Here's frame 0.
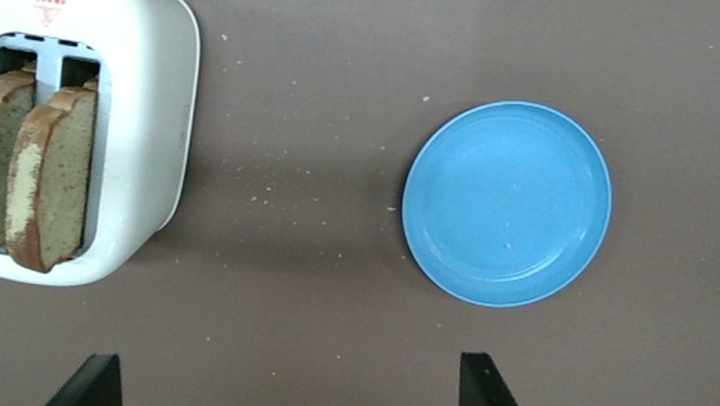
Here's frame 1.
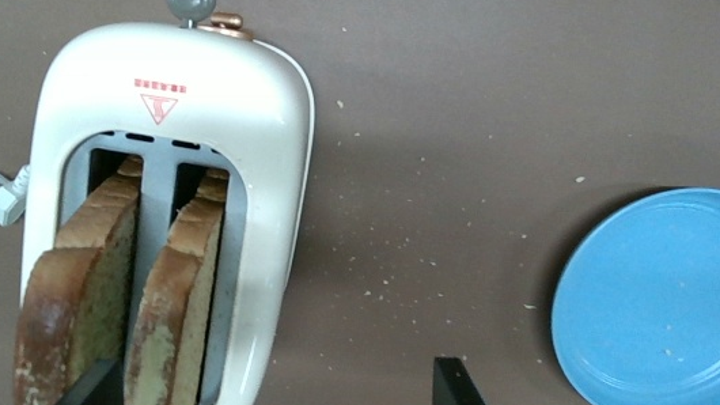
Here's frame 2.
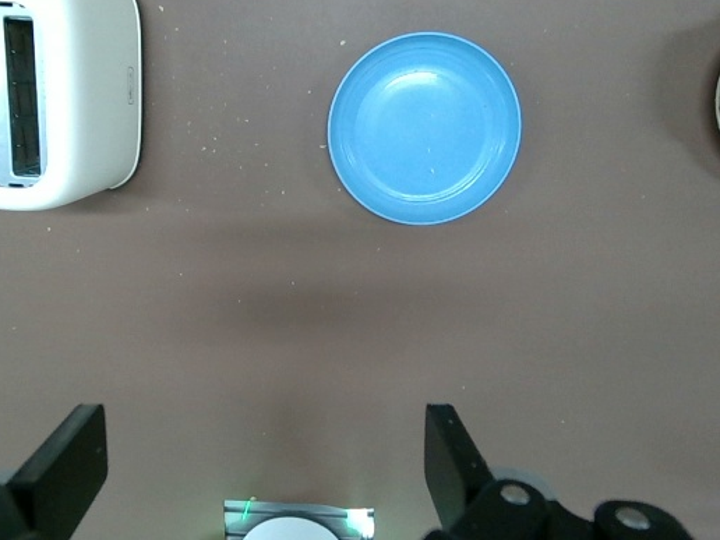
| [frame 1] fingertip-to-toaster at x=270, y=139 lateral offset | Left by 0.010 m |
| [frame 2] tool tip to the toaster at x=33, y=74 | 0.423 m |
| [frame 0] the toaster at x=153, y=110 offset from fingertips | Left by 0.112 m; up by 0.066 m; forward by 0.244 m |
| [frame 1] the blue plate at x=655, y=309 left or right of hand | Right |
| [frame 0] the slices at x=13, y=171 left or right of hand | Left |
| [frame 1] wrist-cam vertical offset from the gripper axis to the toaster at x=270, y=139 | Up by 0.069 m |
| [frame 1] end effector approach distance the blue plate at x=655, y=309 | 0.252 m |
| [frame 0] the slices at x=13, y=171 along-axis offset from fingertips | 0.152 m |
